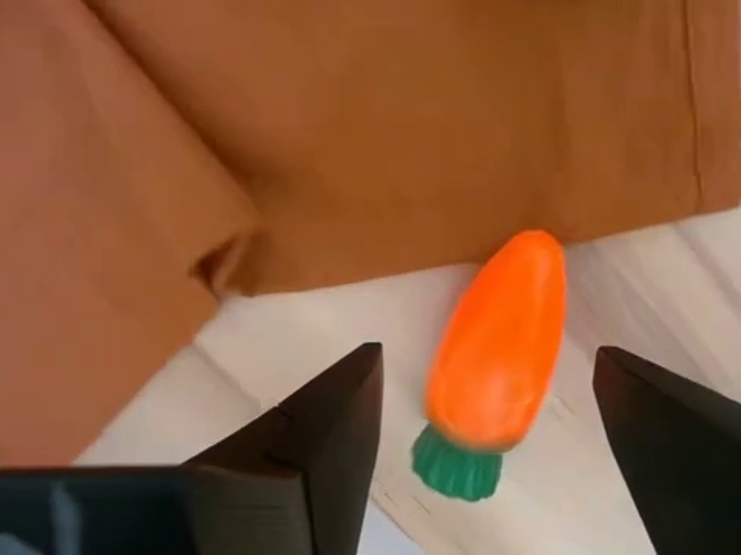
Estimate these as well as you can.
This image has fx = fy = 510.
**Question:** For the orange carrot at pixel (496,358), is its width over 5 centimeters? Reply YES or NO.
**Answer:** NO

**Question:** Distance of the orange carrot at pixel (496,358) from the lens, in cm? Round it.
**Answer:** Around 15 centimeters.

